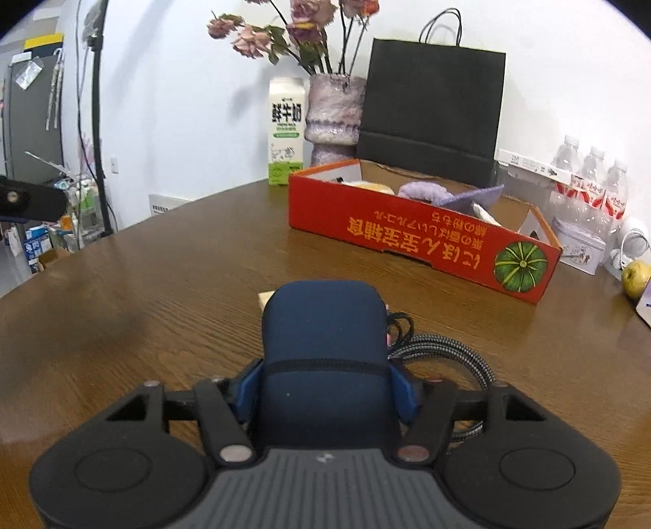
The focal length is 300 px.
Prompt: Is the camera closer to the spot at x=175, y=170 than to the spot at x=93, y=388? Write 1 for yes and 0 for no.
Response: 0

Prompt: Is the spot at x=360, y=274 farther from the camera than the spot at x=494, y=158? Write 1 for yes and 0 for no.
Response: 0

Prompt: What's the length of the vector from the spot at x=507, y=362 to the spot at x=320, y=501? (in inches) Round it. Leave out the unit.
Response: 9

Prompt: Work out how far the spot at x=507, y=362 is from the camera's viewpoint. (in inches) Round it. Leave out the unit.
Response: 8

